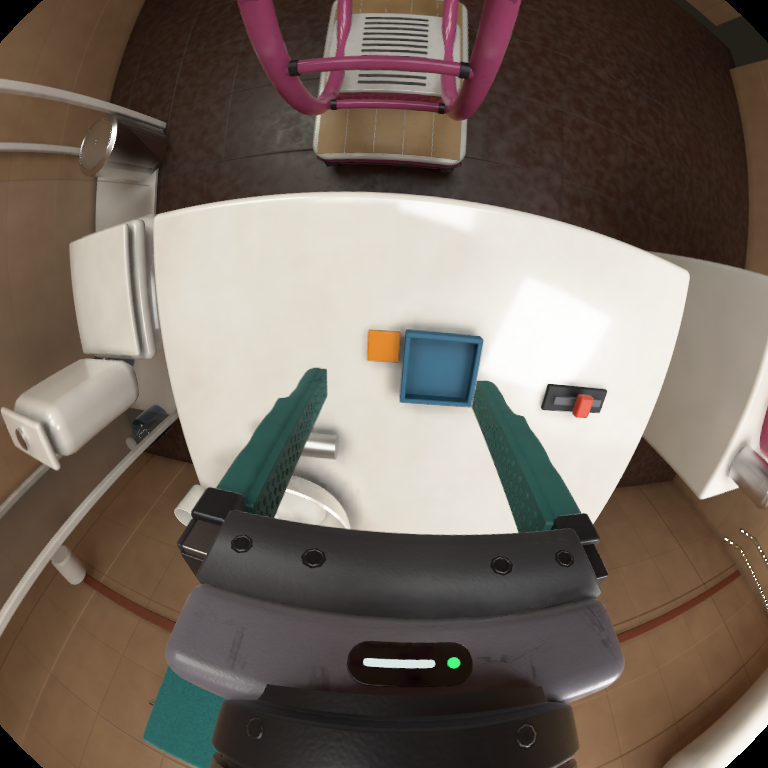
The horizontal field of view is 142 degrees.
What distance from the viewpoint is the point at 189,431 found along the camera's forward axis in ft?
1.88

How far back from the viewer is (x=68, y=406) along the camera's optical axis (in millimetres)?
502

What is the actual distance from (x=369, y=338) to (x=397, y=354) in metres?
0.05

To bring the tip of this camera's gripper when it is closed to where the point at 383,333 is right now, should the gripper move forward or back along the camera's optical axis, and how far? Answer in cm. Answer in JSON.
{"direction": "forward", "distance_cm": 29.3}

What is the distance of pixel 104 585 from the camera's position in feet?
2.43

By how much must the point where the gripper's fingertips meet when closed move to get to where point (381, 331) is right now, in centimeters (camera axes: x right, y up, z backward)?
(-1.3, 8.1, -29.3)

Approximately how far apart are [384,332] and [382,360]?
4.5cm

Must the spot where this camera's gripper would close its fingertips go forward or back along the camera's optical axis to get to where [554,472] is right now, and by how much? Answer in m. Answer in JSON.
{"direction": "back", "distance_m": 0.075}

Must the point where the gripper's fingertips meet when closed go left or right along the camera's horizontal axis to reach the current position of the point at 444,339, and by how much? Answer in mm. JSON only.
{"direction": "right", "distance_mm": 78}

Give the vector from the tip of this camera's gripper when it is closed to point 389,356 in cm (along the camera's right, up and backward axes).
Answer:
(-0.1, 4.5, -30.8)

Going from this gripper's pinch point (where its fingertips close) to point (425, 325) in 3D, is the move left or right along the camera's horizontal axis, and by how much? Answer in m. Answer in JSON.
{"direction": "right", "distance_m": 0.054}

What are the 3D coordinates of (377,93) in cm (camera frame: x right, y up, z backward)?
(-2.0, 89.0, -65.3)

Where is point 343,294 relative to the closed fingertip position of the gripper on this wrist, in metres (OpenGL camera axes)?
(-0.070, 0.136, -0.278)

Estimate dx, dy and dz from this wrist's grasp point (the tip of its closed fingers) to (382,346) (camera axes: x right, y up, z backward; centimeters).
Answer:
(-1.2, 5.9, -30.2)

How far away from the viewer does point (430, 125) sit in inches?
29.00

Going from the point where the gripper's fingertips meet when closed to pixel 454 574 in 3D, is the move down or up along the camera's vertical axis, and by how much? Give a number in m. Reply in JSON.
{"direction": "down", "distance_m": 0.034}

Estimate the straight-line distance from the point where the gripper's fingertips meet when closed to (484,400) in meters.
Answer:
0.05

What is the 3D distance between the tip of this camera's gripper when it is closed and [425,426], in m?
0.38

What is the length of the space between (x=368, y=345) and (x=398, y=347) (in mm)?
46

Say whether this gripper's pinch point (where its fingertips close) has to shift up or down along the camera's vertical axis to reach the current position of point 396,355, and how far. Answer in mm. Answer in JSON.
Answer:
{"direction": "up", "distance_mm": 46}
